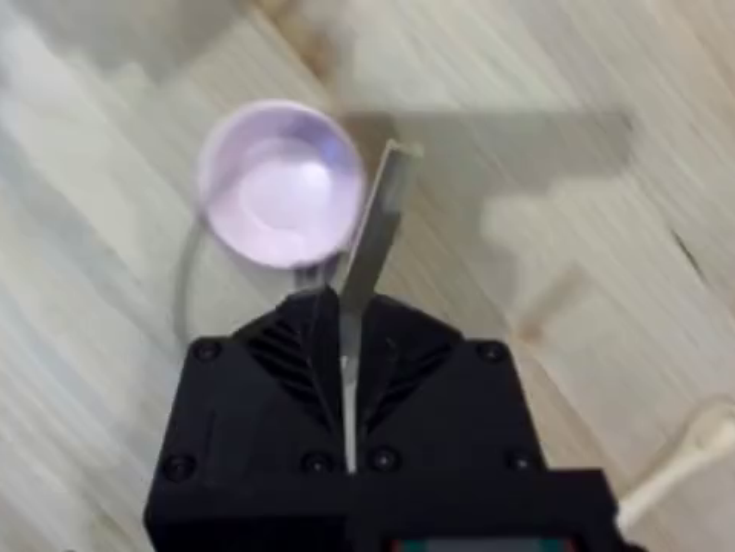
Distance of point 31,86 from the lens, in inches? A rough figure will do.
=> Around 11 inches
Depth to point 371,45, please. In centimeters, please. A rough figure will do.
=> Around 26 centimeters
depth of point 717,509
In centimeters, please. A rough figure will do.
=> Around 31 centimeters
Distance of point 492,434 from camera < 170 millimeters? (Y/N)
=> Y
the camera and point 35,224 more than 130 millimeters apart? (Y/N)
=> Y
